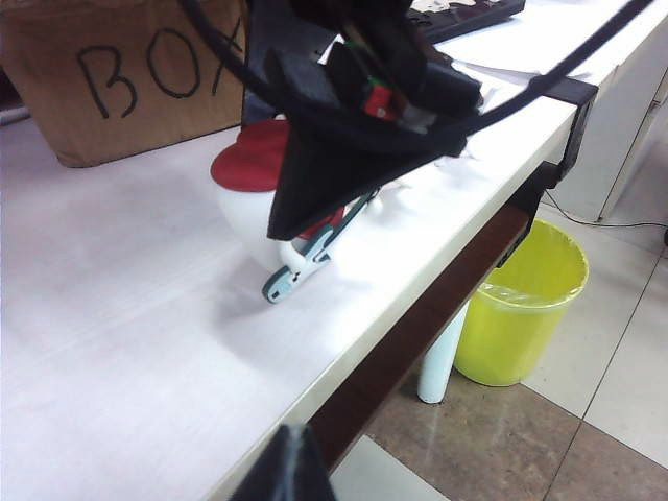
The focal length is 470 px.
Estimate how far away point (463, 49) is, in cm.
46.5
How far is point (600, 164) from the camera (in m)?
1.22
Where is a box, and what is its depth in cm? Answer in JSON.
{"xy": [115, 85], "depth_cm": 31.4}
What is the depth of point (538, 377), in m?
0.98
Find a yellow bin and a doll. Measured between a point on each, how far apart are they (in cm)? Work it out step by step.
Yellow bin: at (517, 302), depth: about 86.6 cm
Doll: at (244, 203), depth: about 21.1 cm
Difference across the image: about 37.9 cm
Depth difference = 86.6 - 21.1 = 65.5 cm
Straight-line distance = sqrt(difference across the image^2 + depth difference^2) = sqrt(37.9^2 + 65.5^2) = 75.7 cm
